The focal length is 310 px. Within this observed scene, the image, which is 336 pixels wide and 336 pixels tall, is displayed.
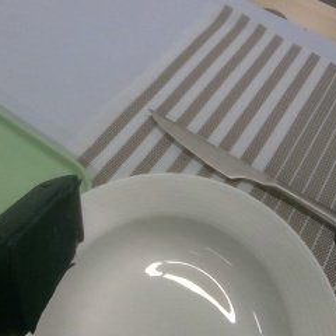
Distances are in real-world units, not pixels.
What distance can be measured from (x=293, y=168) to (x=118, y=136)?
16.0 centimetres

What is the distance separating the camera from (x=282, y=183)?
0.255 metres

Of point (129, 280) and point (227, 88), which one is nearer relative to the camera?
point (129, 280)

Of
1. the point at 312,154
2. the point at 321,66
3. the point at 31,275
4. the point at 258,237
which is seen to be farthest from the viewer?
the point at 321,66

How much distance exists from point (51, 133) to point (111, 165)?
0.066 m

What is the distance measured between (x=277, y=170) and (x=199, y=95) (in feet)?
0.347

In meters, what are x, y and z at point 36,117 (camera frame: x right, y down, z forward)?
(-0.121, -0.048, 0.287)

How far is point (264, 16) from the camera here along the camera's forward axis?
0.362 metres

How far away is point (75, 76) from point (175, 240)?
0.199 metres

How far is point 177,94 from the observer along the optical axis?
11.93 inches

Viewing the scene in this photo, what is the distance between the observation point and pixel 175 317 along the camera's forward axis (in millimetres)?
203

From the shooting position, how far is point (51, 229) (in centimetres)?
7.4

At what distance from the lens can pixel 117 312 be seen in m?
0.202

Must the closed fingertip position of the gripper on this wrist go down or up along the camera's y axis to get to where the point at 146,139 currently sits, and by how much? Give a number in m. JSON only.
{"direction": "up", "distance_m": 0.033}

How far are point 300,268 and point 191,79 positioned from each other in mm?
207

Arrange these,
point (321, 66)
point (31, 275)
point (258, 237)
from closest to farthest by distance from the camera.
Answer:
point (31, 275), point (258, 237), point (321, 66)

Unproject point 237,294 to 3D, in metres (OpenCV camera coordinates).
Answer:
(0.047, 0.086, 0.205)

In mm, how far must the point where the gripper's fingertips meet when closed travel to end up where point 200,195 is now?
109

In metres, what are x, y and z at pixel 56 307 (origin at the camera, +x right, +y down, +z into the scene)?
(-0.069, 0.087, 0.191)

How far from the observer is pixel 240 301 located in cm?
20.3

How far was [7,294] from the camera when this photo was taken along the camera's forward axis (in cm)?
6.2

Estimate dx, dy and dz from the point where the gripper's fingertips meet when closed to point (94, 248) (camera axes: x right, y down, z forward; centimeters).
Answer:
(-6.3, 4.8, 9.6)

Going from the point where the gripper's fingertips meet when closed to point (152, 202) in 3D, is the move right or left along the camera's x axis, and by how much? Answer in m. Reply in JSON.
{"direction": "left", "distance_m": 0.025}

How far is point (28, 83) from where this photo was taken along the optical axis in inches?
12.03

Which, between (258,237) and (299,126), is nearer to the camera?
(258,237)

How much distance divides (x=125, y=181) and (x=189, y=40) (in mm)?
204

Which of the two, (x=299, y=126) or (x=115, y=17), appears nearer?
(x=299, y=126)
